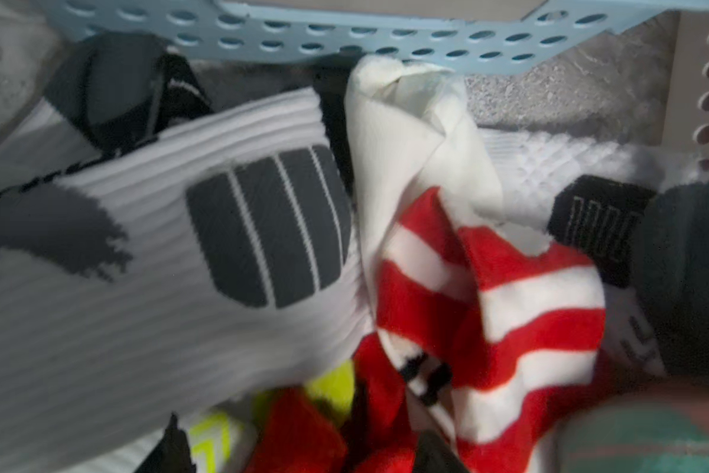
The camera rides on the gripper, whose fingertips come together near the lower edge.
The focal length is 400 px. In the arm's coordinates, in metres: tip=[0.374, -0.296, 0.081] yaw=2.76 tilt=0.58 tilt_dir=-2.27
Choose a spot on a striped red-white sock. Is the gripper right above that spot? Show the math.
Striped red-white sock: pixel (512, 294)
Where the gripper would land: (287, 413)
Error right in the picture ≈ 0.067 m
Error up in the picture ≈ 0.033 m
Picture right, in the arm's axes = (cos(yaw), sin(yaw)) = (cos(2.76), sin(2.76)) = (-0.928, 0.372)
Picture up, in the arm's axes = (-sin(yaw), cos(yaw)) = (-0.372, -0.928)
Move = error right × picture right + error up × picture up = 0.067 × (-0.928, 0.372) + 0.033 × (-0.372, -0.928) = (-0.074, -0.006) m
New position = tip + move = (0.374, -0.296) + (-0.074, -0.006) = (0.300, -0.302) m
Distance to move = √((-0.074)² + (-0.006)²) = 0.074 m
Lined up (within 0.02 m)? 0.074 ≥ 0.02, so no
